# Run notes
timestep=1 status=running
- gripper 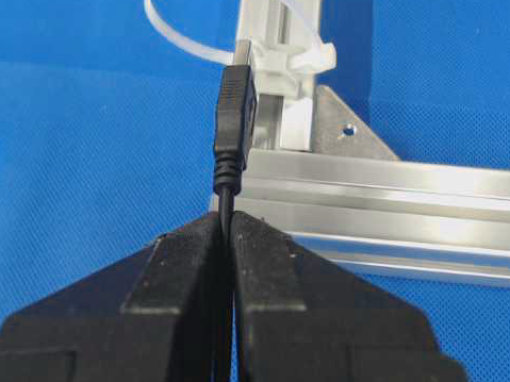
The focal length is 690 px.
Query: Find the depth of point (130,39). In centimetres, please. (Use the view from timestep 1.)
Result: 28.0 cm
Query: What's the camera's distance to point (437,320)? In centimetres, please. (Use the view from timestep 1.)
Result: 22.5 cm
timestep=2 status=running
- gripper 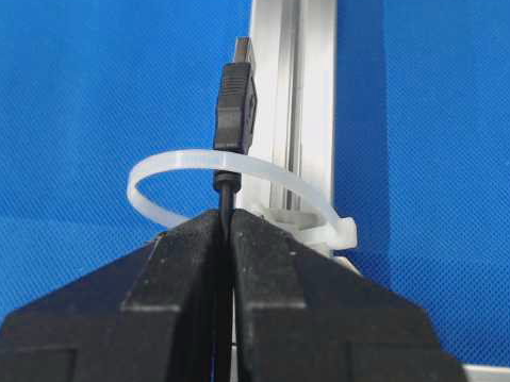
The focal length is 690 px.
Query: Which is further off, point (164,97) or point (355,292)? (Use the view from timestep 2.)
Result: point (164,97)
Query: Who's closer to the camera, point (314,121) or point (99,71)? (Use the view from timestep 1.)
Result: point (314,121)
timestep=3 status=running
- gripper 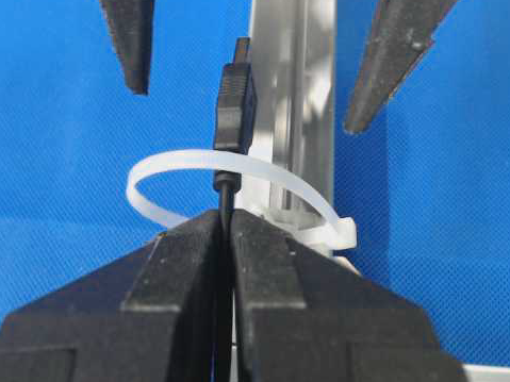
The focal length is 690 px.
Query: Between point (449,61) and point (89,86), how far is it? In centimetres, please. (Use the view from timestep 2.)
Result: 13.7 cm
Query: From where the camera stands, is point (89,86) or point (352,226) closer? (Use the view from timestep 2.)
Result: point (352,226)
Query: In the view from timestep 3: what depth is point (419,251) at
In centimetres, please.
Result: 23.1 cm
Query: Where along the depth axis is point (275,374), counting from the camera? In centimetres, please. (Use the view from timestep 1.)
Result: 7.1 cm
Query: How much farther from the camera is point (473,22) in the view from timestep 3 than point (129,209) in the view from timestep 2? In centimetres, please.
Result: 4.0 cm
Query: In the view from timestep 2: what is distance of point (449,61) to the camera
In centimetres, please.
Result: 26.7 cm
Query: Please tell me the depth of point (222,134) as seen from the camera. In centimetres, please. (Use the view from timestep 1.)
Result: 16.2 cm
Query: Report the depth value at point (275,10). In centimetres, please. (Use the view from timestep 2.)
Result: 23.9 cm
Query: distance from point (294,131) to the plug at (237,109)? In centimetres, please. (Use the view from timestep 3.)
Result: 5.1 cm
